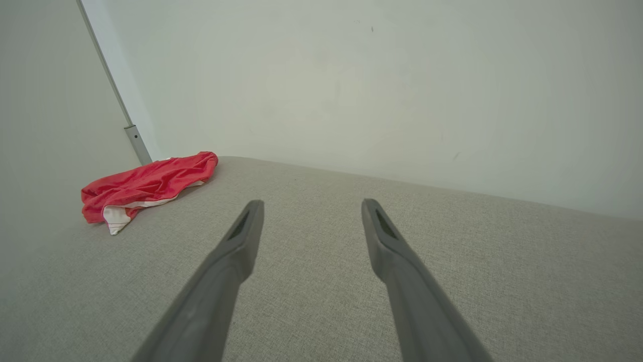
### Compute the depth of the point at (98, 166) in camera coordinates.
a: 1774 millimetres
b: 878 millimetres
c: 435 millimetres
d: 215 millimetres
b

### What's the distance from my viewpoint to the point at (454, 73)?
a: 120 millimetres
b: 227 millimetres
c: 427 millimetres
c

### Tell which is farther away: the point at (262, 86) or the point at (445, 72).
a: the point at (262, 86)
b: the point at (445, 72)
a

